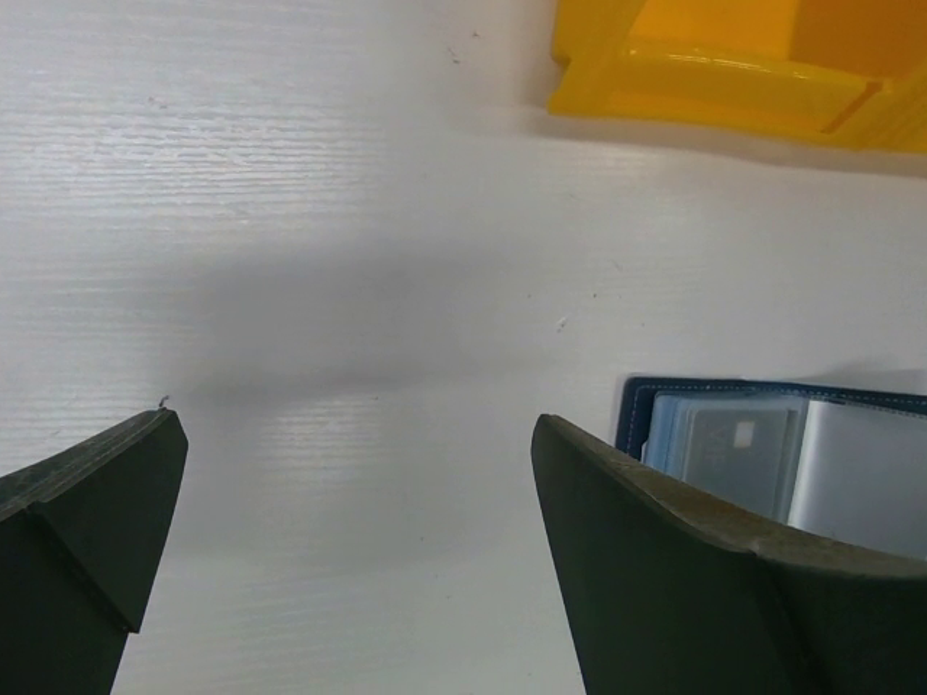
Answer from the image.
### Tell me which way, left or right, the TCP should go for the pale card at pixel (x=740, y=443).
Right

